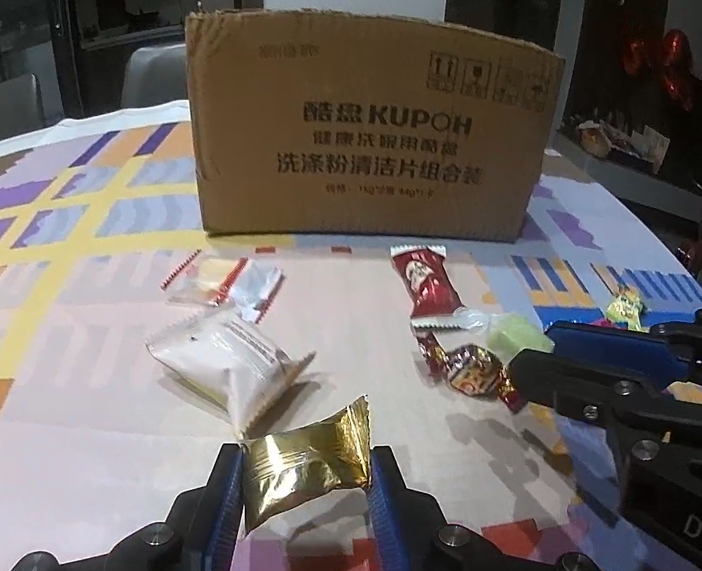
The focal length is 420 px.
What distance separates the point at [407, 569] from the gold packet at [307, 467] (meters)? Approx. 0.048 meters
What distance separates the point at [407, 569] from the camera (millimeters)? Approx. 67 millimeters
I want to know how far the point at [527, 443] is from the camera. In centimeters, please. Approx. 17.1 centimeters
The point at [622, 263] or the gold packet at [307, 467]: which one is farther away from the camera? The point at [622, 263]
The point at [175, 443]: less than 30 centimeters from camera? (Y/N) Y
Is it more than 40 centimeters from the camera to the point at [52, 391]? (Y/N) N
